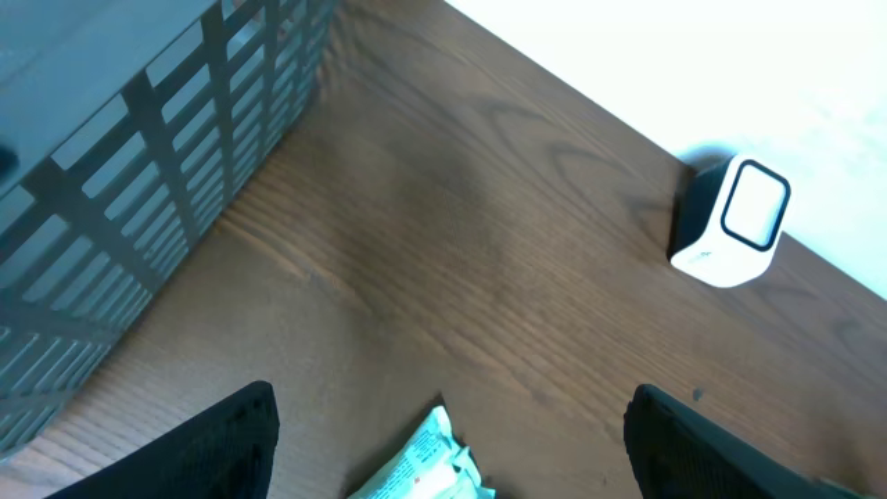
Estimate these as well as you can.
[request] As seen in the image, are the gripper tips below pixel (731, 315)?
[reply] yes
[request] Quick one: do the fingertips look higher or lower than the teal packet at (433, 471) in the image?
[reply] higher
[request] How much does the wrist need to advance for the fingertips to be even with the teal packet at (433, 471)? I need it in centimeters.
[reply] 15.4 cm
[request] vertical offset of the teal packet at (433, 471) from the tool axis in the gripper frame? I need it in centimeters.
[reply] 22.1 cm down
